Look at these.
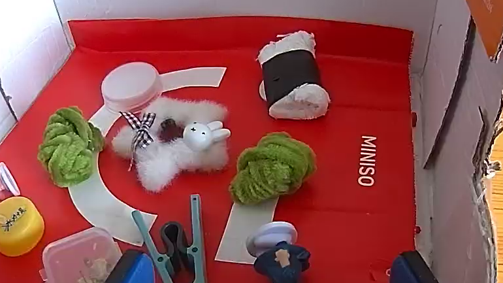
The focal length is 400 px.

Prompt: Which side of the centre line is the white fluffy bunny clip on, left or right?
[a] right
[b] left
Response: [b] left

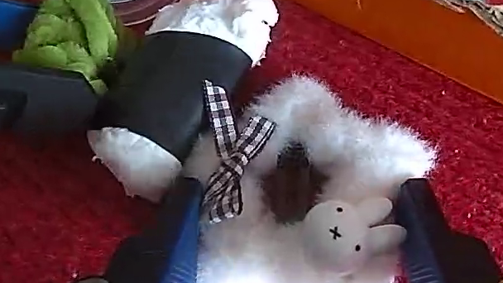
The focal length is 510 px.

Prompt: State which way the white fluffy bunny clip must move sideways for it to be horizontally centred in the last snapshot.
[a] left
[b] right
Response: [a] left

